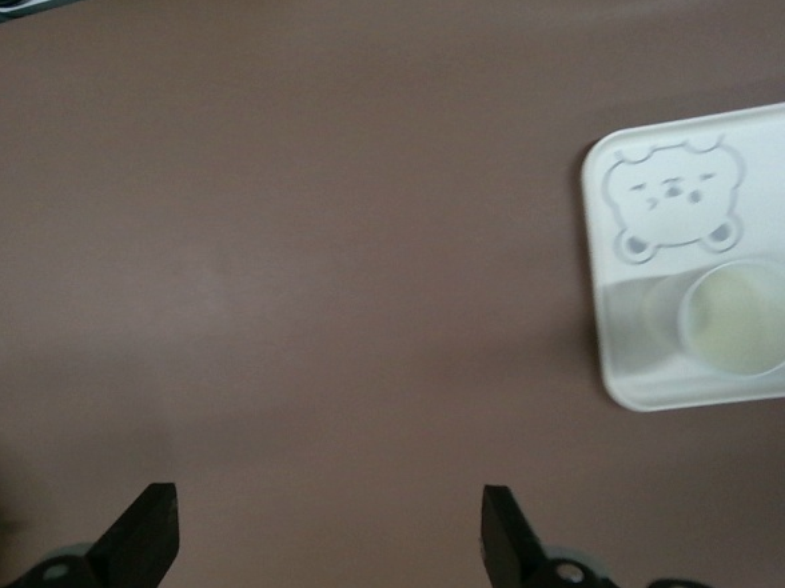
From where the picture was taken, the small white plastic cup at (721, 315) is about 16 in away.
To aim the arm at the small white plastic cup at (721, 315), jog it 12 in right and 2 in up.
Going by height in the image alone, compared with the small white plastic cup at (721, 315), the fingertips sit lower.
